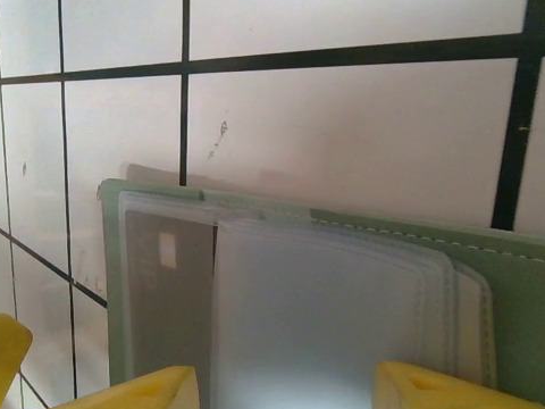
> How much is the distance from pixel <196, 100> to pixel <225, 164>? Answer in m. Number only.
0.023
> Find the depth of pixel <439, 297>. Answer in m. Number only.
0.084
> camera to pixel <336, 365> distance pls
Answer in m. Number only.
0.100
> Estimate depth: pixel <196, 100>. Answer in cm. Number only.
14.0
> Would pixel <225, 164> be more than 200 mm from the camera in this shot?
Nope
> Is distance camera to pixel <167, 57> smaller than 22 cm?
Yep
